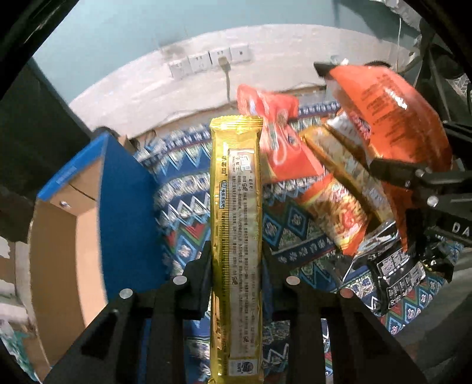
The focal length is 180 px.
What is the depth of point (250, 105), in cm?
22.9
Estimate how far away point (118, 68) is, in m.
0.47
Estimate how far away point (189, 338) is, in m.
0.16
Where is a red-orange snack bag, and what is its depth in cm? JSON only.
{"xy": [280, 142], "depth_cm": 21.8}
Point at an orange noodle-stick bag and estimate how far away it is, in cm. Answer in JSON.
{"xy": [339, 213], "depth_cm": 18.6}
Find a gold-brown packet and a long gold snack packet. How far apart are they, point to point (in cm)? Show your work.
Gold-brown packet: pixel (342, 168), depth ≈ 21.6 cm
Long gold snack packet: pixel (237, 224), depth ≈ 10.7 cm
Difference in the image plane ≈ 15.8 cm
Depth difference = 21.6 - 10.7 = 10.9 cm
Straight-line distance = √(difference in the image plane² + depth difference²) = √(15.8² + 10.9²) = 19.2 cm
